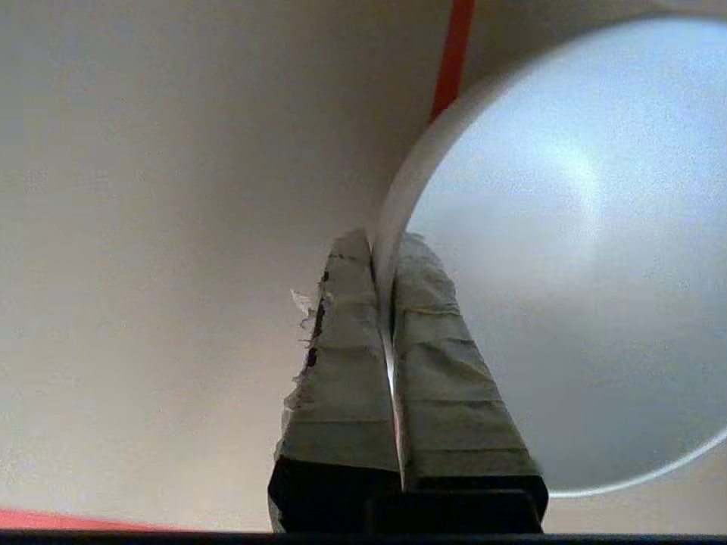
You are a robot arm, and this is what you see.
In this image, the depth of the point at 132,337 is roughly 185 millimetres.
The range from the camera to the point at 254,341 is 194 millimetres.
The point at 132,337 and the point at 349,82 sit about 130 millimetres from each other.
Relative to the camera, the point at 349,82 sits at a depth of 191 millimetres.
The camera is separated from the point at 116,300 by 183 millimetres.
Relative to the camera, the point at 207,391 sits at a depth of 194 millimetres.
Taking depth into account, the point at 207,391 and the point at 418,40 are 164 millimetres apart.
